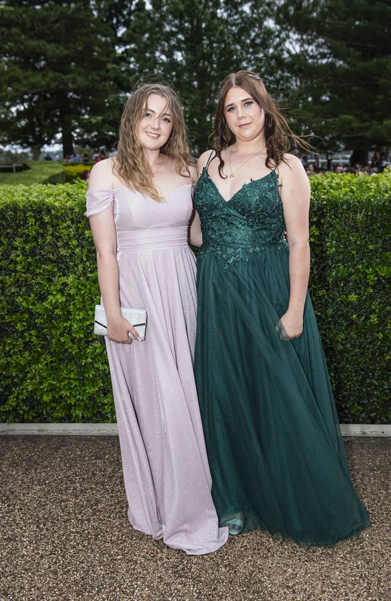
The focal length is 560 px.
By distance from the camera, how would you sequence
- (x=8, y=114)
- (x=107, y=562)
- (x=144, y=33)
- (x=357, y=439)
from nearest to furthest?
(x=107, y=562) < (x=357, y=439) < (x=144, y=33) < (x=8, y=114)

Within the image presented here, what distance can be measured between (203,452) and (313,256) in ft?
5.67

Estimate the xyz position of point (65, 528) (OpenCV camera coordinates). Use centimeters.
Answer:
(-73, 127, 310)

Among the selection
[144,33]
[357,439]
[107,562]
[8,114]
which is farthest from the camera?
[8,114]

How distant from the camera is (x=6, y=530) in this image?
3104mm

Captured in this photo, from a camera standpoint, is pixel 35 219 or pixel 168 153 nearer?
pixel 168 153

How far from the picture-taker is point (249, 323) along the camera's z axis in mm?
2838

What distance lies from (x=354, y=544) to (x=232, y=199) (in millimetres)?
1874

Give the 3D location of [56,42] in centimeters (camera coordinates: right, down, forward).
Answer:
(-747, -1388, 2998)

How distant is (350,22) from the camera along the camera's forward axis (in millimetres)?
21812

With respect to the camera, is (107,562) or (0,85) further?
(0,85)

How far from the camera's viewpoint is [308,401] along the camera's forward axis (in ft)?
9.39

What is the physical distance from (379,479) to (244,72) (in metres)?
2.56

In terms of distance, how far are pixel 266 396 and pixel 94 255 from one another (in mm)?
1853

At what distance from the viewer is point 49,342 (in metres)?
4.32

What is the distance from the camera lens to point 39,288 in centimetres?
420

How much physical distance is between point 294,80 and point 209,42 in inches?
163

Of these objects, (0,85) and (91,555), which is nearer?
(91,555)

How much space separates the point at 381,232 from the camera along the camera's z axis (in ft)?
12.8

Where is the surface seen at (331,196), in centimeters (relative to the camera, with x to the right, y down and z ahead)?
(95, -72, 388)

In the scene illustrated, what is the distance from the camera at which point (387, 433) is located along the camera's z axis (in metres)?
4.16

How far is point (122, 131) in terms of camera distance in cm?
286

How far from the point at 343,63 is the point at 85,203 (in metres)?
22.1
